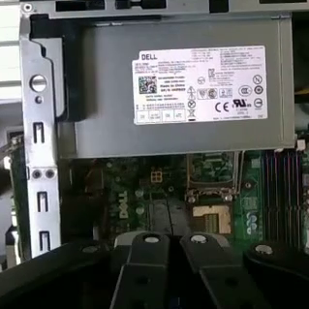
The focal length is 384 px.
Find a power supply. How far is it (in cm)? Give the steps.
Position in the image: (178, 85)
Opposite edges: (82, 89), (292, 79)
Size in the image = √((292 − 82)² + (89 − 79)²) = 210 px
Physical size ≈ 12.2 cm
Distance = focal length × physical size / size in the image = 384 × 12.2 / 210 = 22.3 cm
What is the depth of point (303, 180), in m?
0.36
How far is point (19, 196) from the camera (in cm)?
30.5
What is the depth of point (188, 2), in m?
0.21
